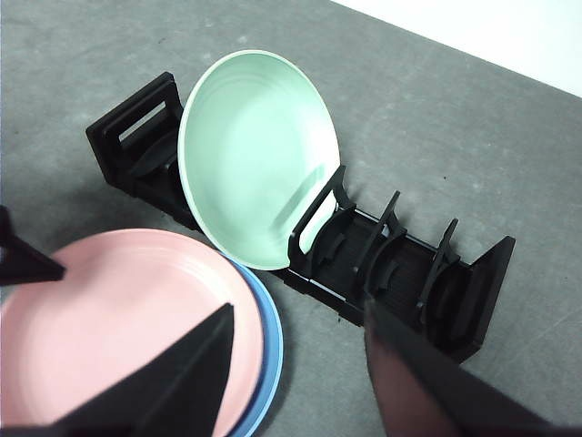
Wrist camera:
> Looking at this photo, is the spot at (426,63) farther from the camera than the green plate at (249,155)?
Yes.
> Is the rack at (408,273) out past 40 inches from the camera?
No.
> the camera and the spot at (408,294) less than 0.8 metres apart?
Yes.
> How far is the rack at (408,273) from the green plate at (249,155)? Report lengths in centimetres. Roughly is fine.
20 centimetres.
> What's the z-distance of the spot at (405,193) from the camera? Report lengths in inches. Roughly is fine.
20 inches.
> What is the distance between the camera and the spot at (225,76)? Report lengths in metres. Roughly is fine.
0.35 metres.
